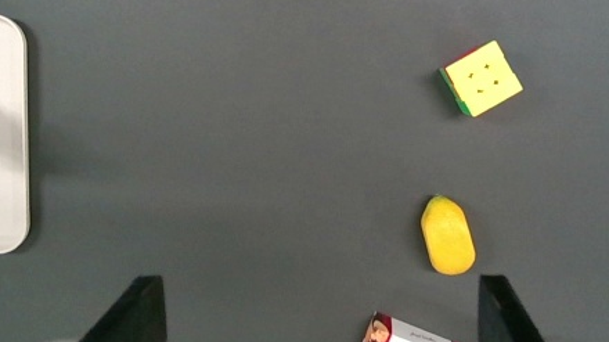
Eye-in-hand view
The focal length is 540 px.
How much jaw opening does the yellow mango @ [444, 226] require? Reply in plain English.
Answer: Something like 4.5 cm.
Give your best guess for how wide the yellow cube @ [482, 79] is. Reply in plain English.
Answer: Just about 6.1 cm.
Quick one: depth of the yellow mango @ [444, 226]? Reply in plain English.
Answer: The yellow mango @ [444, 226] sits about 53.9 cm away.
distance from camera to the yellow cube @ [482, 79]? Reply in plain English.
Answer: It's 53.2 cm away.
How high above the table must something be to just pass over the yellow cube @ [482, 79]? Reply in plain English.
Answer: Its top is 4.8 cm up.
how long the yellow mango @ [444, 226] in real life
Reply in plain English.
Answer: 8.1 cm end to end.
